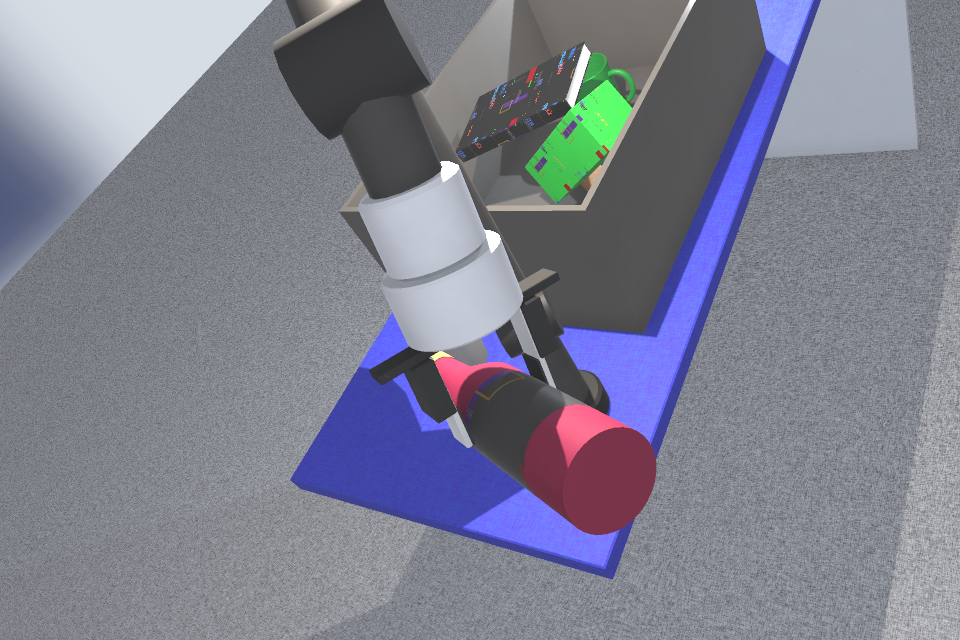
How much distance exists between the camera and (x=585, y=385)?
3.061 feet

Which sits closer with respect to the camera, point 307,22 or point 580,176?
point 307,22

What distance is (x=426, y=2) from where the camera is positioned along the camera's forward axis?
15.284 ft

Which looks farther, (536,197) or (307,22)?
(536,197)

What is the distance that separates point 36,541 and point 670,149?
285.9 cm

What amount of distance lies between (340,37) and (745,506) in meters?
1.646

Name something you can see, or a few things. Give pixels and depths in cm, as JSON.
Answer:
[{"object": "book", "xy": [525, 103], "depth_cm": 114.3}, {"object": "box", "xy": [579, 142], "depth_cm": 106.0}]

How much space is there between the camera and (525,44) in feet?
4.638

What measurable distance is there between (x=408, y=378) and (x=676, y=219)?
0.676 meters

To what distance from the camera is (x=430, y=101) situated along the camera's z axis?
4.019 ft

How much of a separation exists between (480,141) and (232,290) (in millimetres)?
2543

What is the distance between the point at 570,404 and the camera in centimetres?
43.9

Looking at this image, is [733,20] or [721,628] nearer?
[733,20]

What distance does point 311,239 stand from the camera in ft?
11.282

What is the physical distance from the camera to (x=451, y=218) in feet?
1.415

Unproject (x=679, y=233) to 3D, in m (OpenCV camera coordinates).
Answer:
(0.273, -0.119, 1.069)

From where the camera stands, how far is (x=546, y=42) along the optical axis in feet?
4.803

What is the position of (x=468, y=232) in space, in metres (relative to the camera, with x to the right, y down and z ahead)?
(-0.006, -0.049, 0.440)
